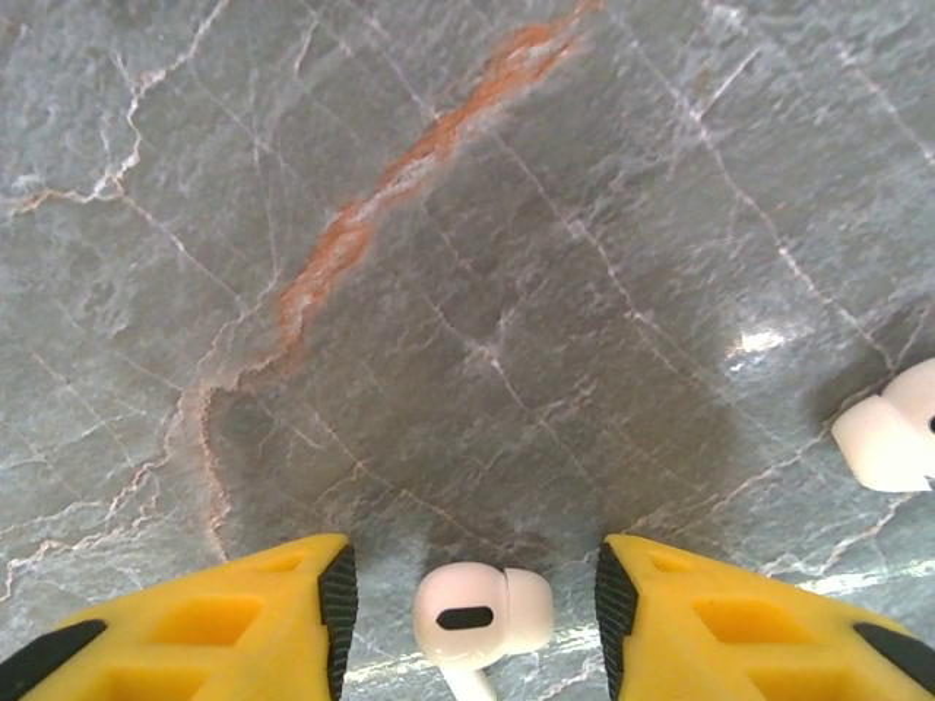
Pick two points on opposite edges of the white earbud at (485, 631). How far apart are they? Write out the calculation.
Actual size ≈ 2.1 cm
Endpoints: (415, 631), (551, 631)
Size in pixels = 551 - 415 = 136 px
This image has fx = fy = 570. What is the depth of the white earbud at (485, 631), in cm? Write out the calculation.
Distance from the camera = focal length × actual size / size in pixels = 570 × 2.1 / 136 = 8.8 cm
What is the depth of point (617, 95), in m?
0.068
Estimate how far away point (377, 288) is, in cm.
7.9
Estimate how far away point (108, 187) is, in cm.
7.7
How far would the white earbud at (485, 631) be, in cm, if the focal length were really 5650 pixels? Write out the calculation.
Distance from the camera = focal length × actual size / size in pixels = 5650 × 2.1 / 136 = 87.2 cm
